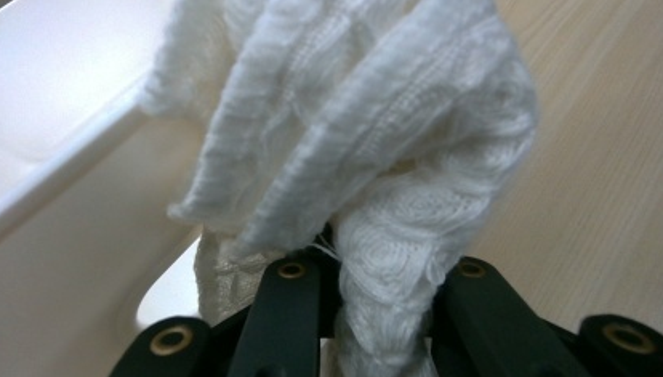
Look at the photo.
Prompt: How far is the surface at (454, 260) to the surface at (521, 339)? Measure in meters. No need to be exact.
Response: Approximately 0.02 meters.

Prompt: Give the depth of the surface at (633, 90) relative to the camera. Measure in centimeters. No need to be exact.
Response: Approximately 20 centimeters.

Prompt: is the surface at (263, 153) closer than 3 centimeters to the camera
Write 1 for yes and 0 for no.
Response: 0

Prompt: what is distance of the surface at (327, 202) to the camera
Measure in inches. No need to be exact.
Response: Approximately 3 inches.

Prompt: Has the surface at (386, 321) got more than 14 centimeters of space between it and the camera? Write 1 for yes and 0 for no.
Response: 0

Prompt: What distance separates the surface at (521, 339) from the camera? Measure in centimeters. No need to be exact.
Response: Approximately 5 centimeters.

